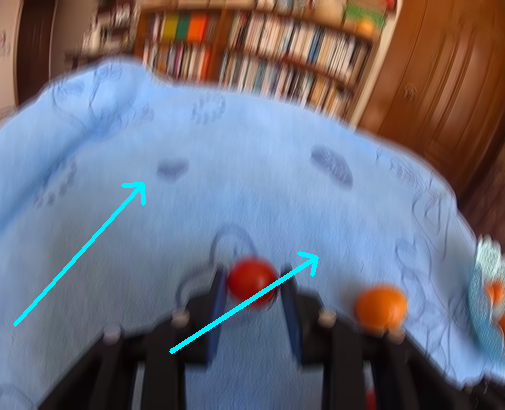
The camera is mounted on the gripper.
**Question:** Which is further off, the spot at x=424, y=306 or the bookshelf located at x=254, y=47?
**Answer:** the bookshelf located at x=254, y=47

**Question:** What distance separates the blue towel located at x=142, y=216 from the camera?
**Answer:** 16.6 cm

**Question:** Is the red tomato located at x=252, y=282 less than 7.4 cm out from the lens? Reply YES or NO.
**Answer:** NO

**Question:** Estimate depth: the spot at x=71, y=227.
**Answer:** 13.7 cm

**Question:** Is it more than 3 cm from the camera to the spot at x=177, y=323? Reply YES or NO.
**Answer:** YES

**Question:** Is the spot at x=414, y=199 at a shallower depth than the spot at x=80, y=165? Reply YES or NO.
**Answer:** NO

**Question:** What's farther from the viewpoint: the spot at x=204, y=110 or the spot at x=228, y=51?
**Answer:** the spot at x=228, y=51

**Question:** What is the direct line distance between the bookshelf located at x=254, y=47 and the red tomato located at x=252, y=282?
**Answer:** 129.2 cm

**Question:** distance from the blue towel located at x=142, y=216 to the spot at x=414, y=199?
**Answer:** 38.2 cm

